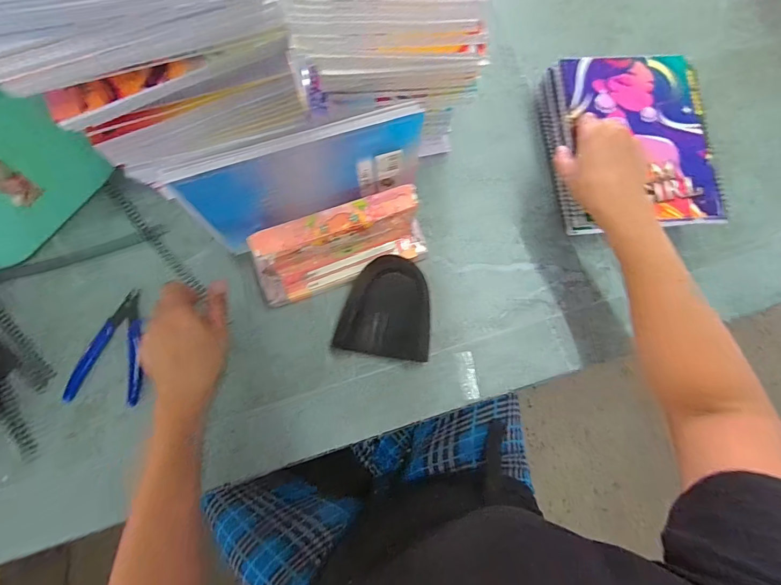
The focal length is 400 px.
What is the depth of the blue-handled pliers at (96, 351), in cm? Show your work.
Opposite edges: (132, 290), (131, 406)
True size across the line of sight ≈ 12.6 cm
Apparent size = √((132 − 131)² + (406 − 290)²) = 116 px
Depth = focal length × true size / apparent size = 400 × 12.6 / 116 = 43.4 cm
